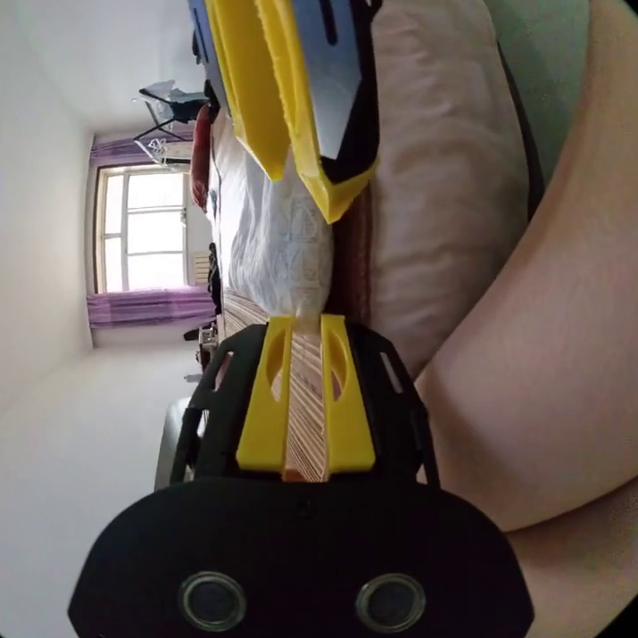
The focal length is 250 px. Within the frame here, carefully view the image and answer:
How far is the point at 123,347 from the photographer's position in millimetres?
4516

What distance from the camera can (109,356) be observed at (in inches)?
158.12

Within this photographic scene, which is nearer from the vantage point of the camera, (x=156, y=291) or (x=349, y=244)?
(x=349, y=244)

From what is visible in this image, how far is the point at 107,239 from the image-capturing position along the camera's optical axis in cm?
439.5

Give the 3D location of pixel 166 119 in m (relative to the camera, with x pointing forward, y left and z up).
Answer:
(2.753, 2.356, 3.168)

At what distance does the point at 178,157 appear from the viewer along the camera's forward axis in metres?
3.40

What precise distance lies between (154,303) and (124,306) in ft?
2.41

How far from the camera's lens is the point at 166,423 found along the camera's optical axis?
2.38 meters

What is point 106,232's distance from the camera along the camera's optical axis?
4.36 m

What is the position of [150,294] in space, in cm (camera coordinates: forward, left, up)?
(474.0, 367.7, 54.5)

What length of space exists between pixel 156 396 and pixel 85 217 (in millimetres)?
4591

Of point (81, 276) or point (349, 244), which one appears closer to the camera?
point (349, 244)

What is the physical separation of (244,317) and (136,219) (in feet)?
19.32

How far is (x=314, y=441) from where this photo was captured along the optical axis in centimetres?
36.0

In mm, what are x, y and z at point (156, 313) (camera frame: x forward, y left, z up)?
(4855, 3574, 114)

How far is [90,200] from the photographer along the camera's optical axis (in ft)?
12.58

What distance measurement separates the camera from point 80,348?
3.84 metres

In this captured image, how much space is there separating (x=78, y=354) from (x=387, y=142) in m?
6.25

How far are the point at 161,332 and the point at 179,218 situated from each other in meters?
2.65

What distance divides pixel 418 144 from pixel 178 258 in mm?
6070
